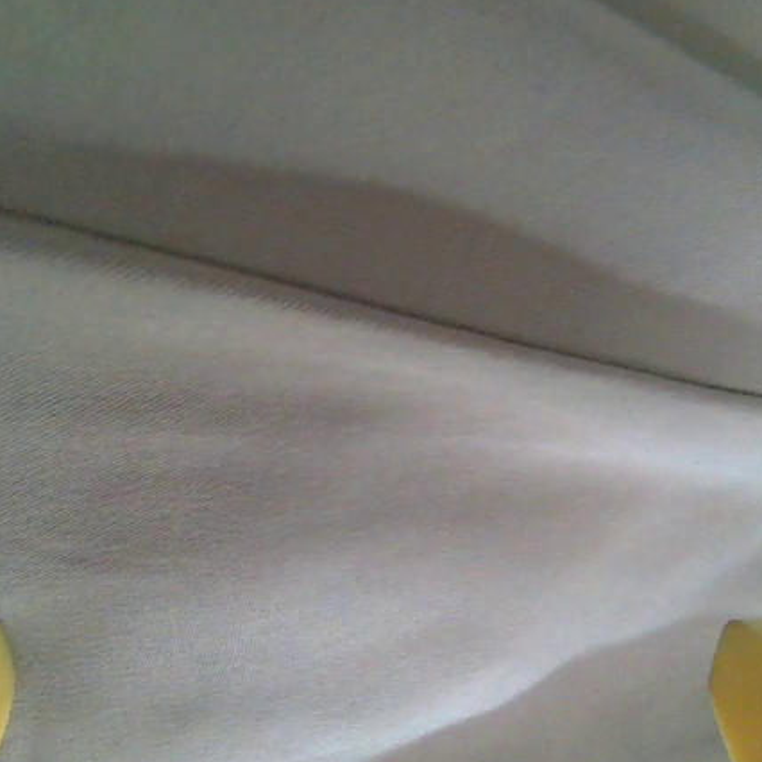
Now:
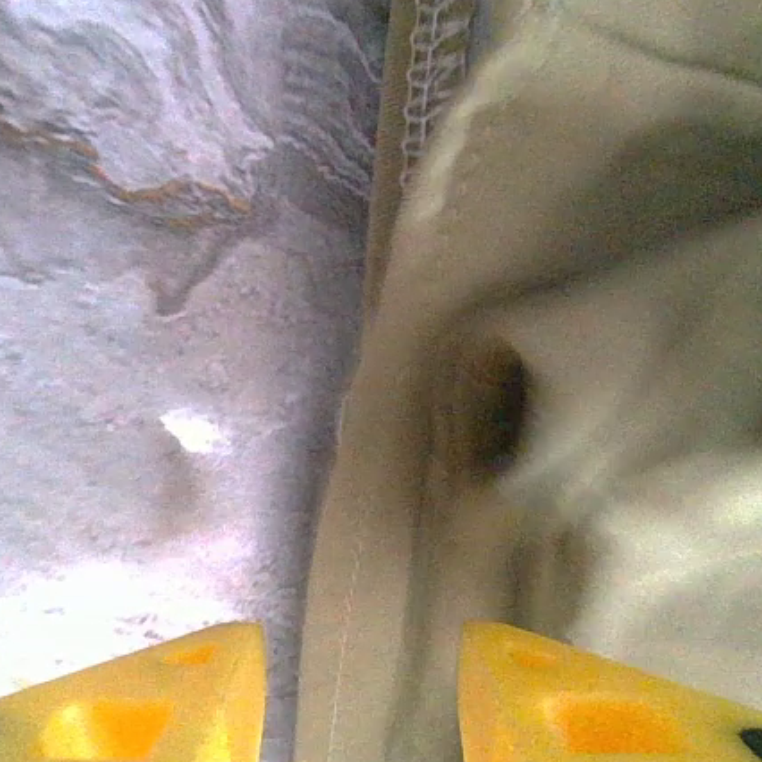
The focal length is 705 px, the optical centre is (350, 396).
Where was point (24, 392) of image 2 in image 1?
out of view
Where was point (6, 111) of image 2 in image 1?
out of view
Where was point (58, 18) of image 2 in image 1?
out of view
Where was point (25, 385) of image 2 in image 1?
out of view
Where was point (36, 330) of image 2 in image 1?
out of view
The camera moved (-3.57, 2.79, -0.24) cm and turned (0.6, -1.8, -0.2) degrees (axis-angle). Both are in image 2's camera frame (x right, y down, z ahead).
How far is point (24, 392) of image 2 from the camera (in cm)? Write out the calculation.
Match in image 1: out of view, so can't triangulate
Depth by eye ~ 8.1 cm
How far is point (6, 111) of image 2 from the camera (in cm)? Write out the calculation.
Match in image 1: out of view, so can't triangulate
Depth by eye ~ 6.7 cm
